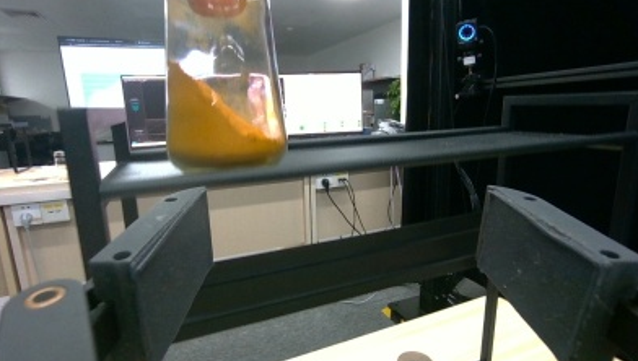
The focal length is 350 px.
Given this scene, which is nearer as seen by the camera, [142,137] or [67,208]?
[67,208]

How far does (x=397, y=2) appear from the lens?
15.583 feet

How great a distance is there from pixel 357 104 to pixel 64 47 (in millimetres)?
3298

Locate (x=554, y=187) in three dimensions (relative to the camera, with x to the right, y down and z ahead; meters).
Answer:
(0.690, 0.022, 1.034)

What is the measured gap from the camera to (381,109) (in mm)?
4941

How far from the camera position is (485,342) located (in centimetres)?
38.8

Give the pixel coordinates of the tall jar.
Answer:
(223, 72)

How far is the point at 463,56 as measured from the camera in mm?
1228

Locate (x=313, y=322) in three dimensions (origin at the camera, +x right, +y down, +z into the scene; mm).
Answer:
(-27, 664, 1643)

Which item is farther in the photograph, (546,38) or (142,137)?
(142,137)

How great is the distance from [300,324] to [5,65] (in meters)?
5.38

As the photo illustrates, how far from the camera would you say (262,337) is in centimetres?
154.4

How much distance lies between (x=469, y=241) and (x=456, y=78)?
1.07 meters

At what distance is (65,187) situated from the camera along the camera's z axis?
1174 millimetres

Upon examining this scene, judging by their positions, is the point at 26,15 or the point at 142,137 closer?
the point at 142,137

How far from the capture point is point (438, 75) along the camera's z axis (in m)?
1.25

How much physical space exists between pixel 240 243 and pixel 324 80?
0.96 metres

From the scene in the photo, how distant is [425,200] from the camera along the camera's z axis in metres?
1.45
